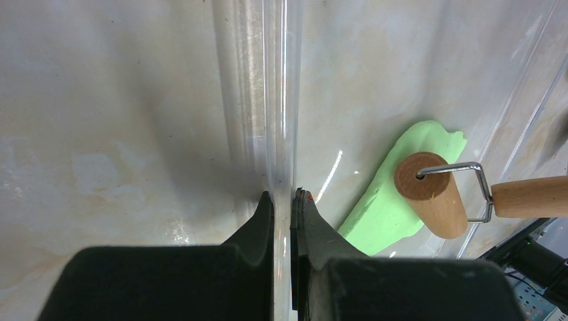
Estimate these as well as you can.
The direct distance between the dough at (392, 204) and the drum at (432, 194) works out to 3 cm.
Between the drum at (432, 194) and the dough at (392, 204), the object deeper in the scene is the dough.
Comparing the surface at (503, 300) and the surface at (296, 120), the more distant object is the surface at (296, 120).
Of the surface at (465, 47) and the surface at (398, 17), the more remote from the camera is the surface at (465, 47).
Relative to the camera, the surface at (93, 145) sits at a depth of 10 cm.
In the depth comparison of the surface at (371, 60) and the surface at (408, 148), the closer one is the surface at (371, 60).
